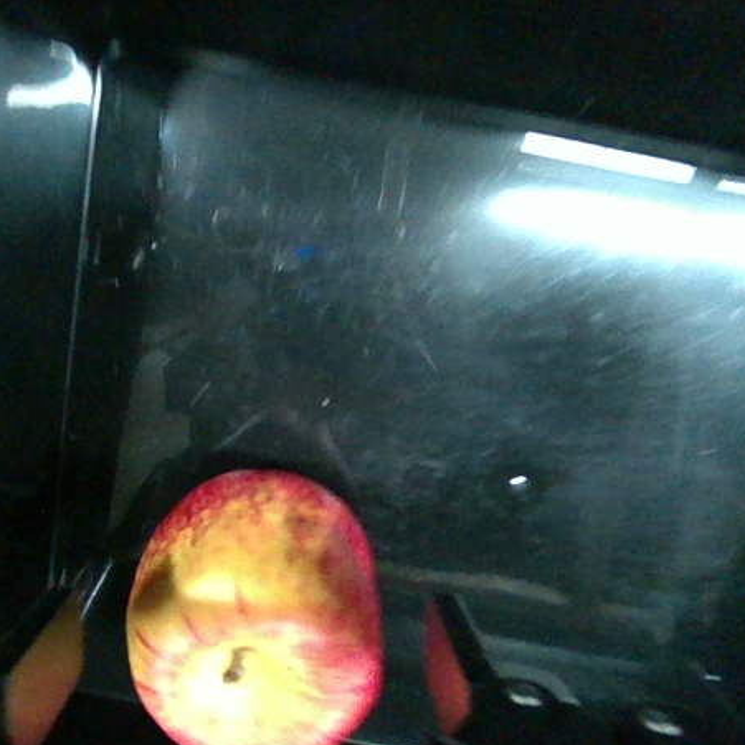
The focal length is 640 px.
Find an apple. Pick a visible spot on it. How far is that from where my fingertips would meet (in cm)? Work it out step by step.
Where the fingertips would meet: pixel (252, 630), depth ≈ 16.4 cm
Apple: pixel (256, 625), depth ≈ 14.4 cm
Forward = object depth - fingertip depth = 14.4 - 16.4 = -2.0 cm
Right of the fingertips ≈ 0.2 cm
Down from the fingertips ≈ -0.9 cm
Distance = sqrt(forward^2 + right^2 + down^2) = sqrt((-2.0)^2 + 0.2^2 + (-0.9)^2) = 2.2 cm
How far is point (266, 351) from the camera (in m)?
0.20
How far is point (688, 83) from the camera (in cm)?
13.8
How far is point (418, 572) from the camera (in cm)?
21.7
